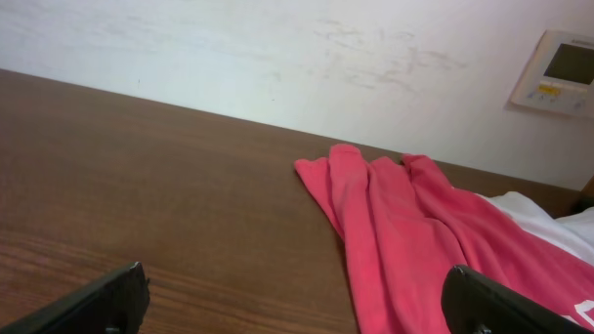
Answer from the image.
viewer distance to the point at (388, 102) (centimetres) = 59.1
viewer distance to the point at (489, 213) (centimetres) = 40.3
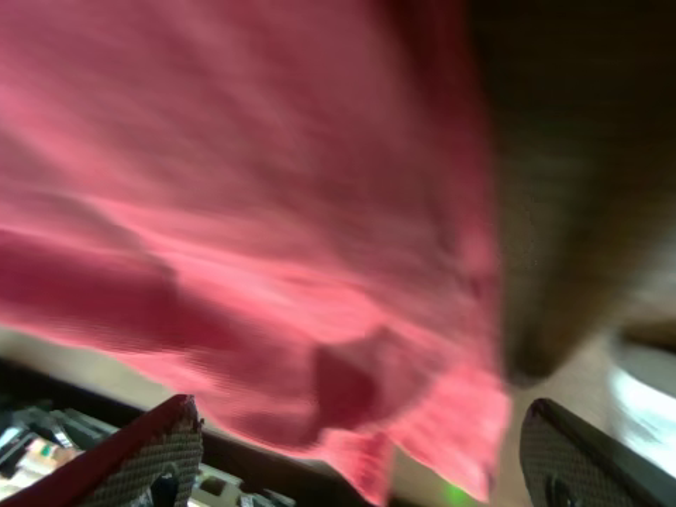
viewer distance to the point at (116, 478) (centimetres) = 6.5
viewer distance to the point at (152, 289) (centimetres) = 10.7
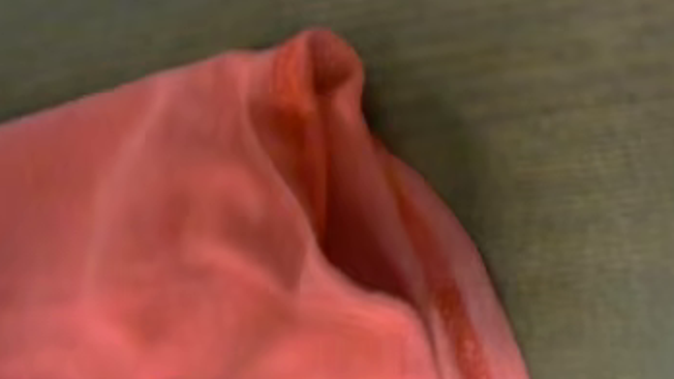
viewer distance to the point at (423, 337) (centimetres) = 14.9
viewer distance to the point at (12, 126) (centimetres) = 20.8
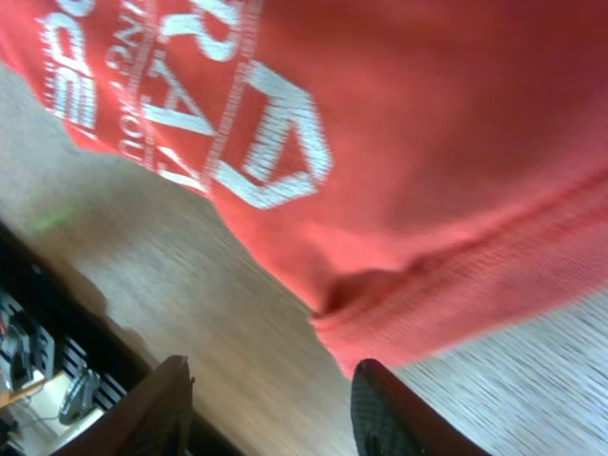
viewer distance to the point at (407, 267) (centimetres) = 16.2
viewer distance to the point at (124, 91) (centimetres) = 18.5
